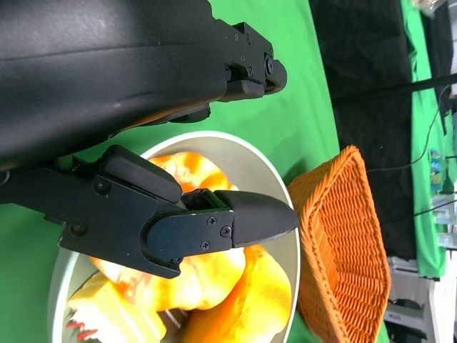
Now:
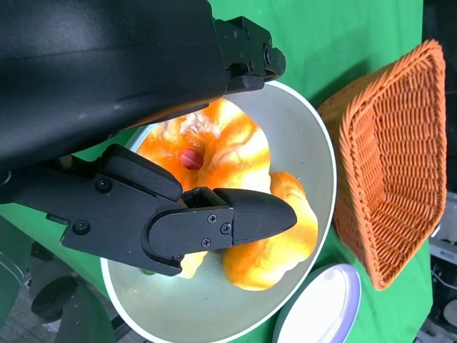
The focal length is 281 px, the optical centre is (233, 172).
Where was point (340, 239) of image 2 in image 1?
[310, 330]
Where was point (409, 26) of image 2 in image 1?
[327, 130]
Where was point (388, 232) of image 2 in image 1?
[350, 313]
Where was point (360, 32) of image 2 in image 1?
[294, 139]
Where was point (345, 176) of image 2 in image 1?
[310, 271]
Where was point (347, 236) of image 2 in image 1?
[317, 327]
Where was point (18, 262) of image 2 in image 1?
out of view
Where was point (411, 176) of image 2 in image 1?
[357, 254]
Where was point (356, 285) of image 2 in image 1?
out of view
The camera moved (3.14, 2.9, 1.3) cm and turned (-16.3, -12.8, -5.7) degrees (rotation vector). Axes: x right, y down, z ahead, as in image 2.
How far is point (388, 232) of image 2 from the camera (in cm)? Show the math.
Match in image 1: (350, 313)
Lens distortion: small
Without the rotation = (350, 313) rotated by (16.3, 12.8, 5.7) degrees = (403, 247)
Parallax in x = 403 - 388 = 15 px
Pixels from centre = 403 - 233 = 170 px
Depth = (focal length * move right - pixels from centre * move ahead) / parallax = (281 * 3.14 - 170 * 1.3) / 15 = (882.34 - 221) / 15 = 661.34 / 15 = 44.1 cm
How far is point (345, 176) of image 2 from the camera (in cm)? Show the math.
Match in image 1: (310, 271)
Lens distortion: small
Without the rotation = (310, 271) rotated by (16.3, 12.8, 5.7) degrees = (369, 202)
Parallax in y = 202 - 176 = 26 px
Pixels from centre = 202 - 172 = 30 px
Depth = (focal length * move down - pixels from centre * move ahead) / parallax = (281 * 2.9 - 30 * 1.3) / 26 = (814.9 - 39) / 26 = 775.9 / 26 = 29.8 cm
